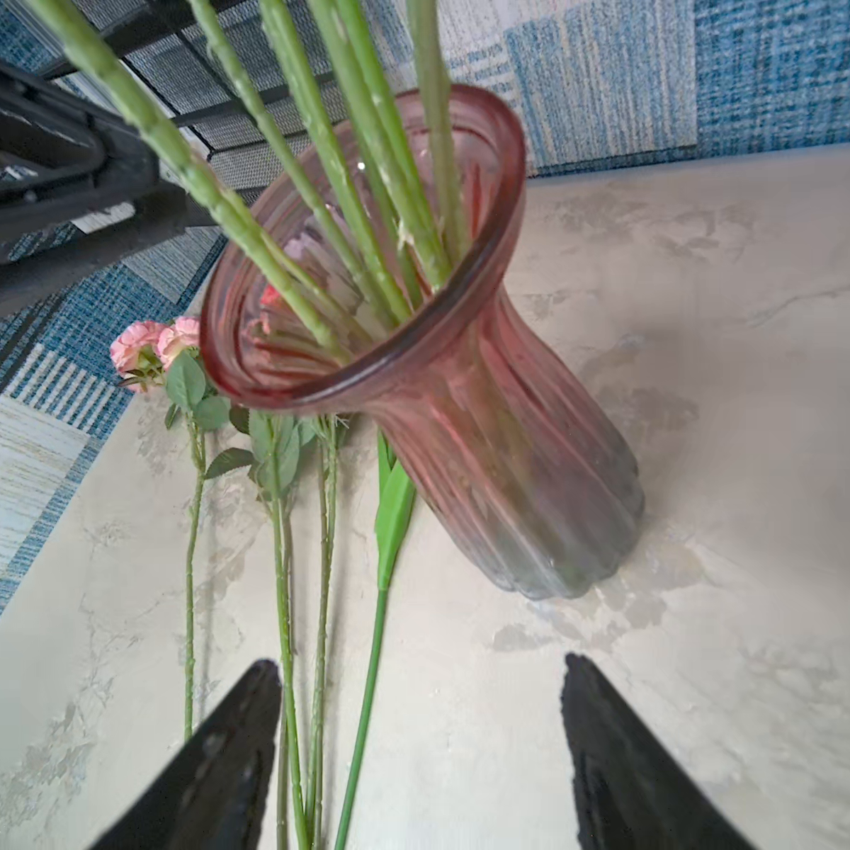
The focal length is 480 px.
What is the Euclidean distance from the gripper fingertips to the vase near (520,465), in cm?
10.0 centimetres from the fingertips.
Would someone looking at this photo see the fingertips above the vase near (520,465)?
No.
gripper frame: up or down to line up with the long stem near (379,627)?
Move down.
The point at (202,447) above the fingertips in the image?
Yes.
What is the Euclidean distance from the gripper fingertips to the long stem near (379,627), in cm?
23.0 centimetres from the fingertips.
